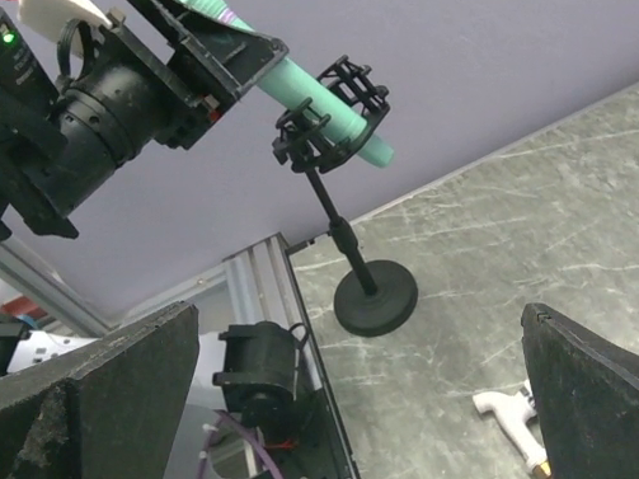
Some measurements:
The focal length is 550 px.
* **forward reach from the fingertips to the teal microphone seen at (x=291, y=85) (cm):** 29
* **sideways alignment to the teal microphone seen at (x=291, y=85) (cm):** left 6
